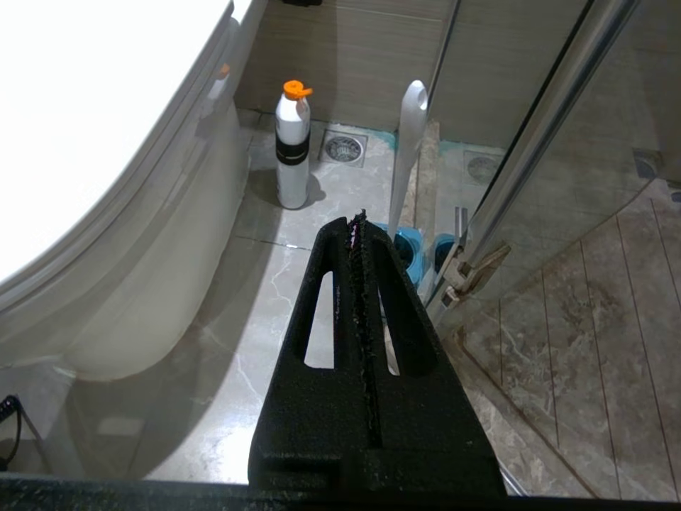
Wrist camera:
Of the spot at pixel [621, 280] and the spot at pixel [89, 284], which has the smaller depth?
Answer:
spot at pixel [89, 284]
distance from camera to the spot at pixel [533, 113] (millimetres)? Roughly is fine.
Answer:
345
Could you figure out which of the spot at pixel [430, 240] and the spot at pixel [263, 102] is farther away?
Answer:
spot at pixel [263, 102]
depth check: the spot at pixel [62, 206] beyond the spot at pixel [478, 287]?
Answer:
Nope
